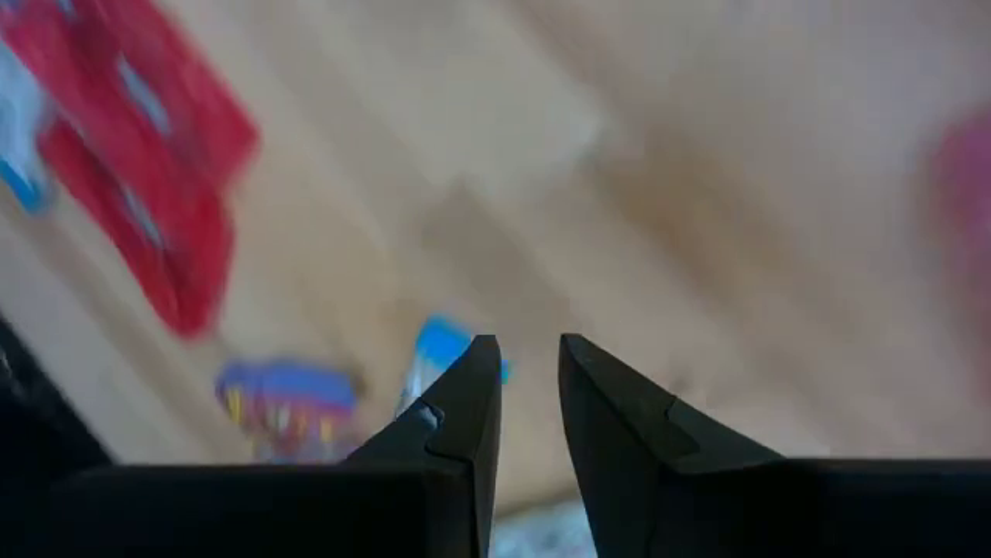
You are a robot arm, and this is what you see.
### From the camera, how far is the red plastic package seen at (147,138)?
195 millimeters.

